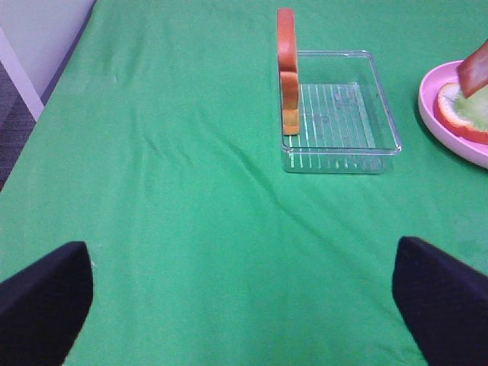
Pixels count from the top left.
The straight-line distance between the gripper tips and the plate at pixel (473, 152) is 16.6 inches.
